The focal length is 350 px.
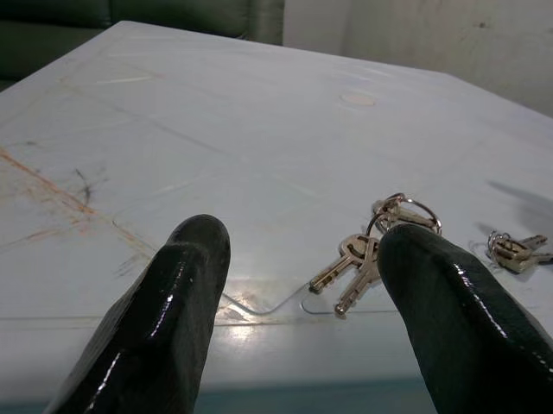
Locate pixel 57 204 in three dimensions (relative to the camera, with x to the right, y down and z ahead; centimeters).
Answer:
(-12.8, 0.1, 19.9)

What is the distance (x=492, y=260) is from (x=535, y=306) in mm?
35

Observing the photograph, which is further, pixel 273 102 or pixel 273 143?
pixel 273 102

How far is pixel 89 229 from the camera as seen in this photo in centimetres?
18.7

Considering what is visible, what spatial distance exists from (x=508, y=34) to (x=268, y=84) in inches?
28.39

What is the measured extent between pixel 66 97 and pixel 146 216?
0.21m

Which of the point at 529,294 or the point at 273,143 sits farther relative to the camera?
the point at 273,143

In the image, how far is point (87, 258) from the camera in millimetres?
170

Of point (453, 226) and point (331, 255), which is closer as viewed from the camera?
point (331, 255)

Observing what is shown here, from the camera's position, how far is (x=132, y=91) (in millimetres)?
377

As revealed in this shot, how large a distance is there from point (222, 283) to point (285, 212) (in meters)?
0.13

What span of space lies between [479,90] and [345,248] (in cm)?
73.2

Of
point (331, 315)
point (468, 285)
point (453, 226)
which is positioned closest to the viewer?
point (468, 285)

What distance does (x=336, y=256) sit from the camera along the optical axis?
20.1 centimetres

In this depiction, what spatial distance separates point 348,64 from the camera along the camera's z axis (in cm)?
74.1

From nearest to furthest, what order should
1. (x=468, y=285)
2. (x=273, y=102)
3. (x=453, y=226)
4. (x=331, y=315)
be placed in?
(x=468, y=285) → (x=331, y=315) → (x=453, y=226) → (x=273, y=102)

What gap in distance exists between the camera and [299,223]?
221mm

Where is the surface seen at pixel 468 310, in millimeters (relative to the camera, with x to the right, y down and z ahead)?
(35, 20, 64)

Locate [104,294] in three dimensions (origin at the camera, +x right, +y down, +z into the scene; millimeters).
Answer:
(-78, 40, 155)

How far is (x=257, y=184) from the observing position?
254 millimetres

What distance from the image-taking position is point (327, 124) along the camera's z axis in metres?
0.39

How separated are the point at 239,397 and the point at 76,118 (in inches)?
10.70

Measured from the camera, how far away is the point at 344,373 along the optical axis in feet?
0.47
